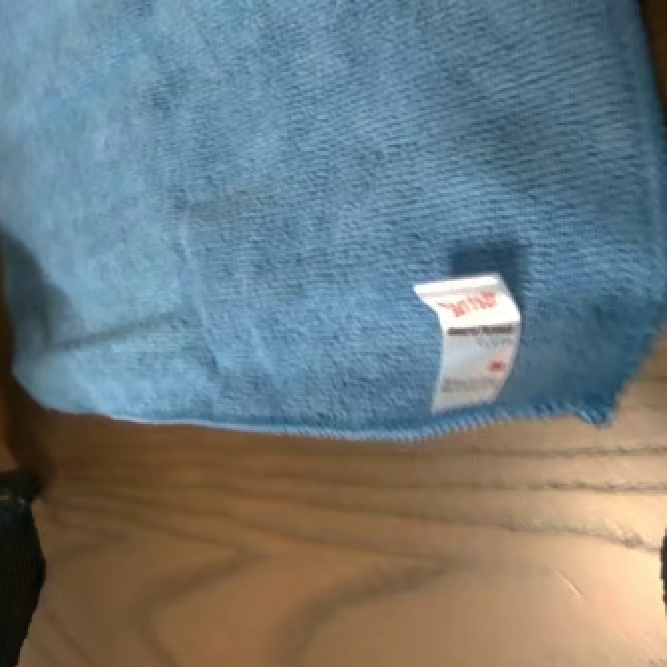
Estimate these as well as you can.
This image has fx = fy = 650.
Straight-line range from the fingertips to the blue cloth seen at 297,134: 124 mm.
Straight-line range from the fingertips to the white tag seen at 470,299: 73 mm.
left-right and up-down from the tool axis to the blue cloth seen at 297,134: 13 mm to the left, then 41 mm up.
